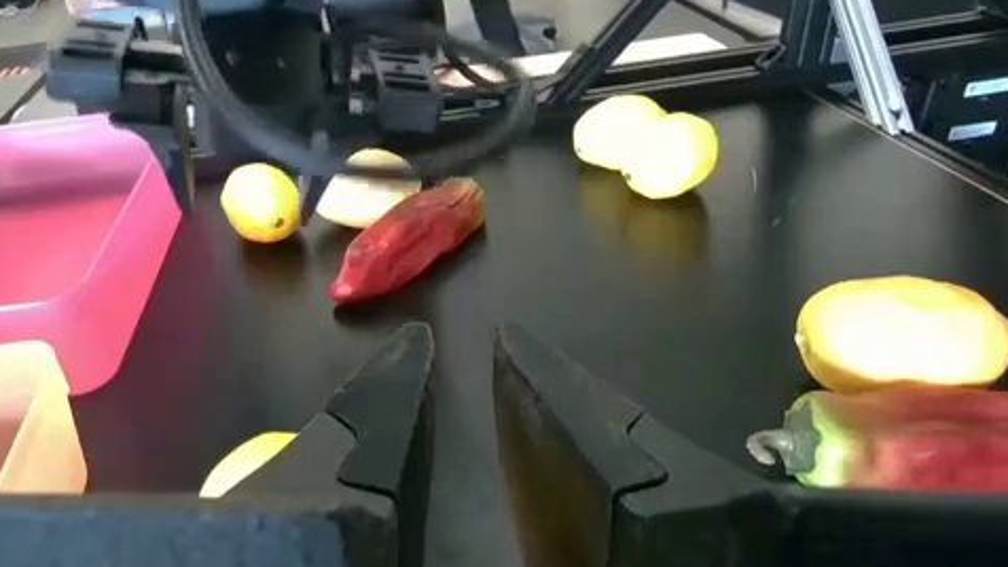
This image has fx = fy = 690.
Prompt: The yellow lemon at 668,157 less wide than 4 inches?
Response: yes

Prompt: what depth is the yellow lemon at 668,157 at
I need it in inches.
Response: around 17.6 inches

